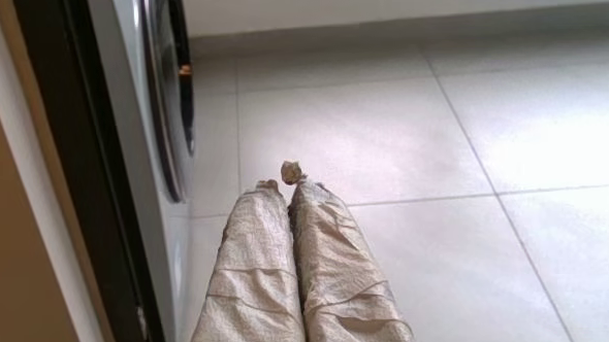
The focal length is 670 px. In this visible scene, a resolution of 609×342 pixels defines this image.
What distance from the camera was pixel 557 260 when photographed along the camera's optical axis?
1408 millimetres

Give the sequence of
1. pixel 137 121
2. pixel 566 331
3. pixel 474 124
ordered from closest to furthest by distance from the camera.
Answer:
pixel 137 121
pixel 566 331
pixel 474 124

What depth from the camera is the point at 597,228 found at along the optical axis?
4.850ft

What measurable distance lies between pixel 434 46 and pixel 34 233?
5.611 ft

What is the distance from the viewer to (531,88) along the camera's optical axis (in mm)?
1905

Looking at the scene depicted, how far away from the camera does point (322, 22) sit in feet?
7.238

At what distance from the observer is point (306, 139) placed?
1763 millimetres

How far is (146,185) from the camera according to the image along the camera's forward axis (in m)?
1.004

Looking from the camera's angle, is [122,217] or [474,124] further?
[474,124]

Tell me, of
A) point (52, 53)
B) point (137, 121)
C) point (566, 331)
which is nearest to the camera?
point (52, 53)

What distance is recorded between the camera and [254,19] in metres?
2.180

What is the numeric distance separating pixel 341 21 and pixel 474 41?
0.413 metres

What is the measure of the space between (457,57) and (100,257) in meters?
1.560

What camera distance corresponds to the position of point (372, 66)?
203.8cm

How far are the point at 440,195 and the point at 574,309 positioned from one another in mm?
394

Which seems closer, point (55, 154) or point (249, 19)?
point (55, 154)

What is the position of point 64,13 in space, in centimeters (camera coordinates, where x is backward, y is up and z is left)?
(-53.2, 12.6, 19.4)

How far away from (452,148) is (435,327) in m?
0.570

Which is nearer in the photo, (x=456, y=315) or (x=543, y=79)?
(x=456, y=315)

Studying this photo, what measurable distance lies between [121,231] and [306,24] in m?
1.624

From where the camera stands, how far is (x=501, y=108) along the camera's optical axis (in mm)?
1833

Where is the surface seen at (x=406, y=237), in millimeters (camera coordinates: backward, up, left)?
(-1461, -146, -214)

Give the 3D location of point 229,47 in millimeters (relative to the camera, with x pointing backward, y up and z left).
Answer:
(-2167, 390, 246)
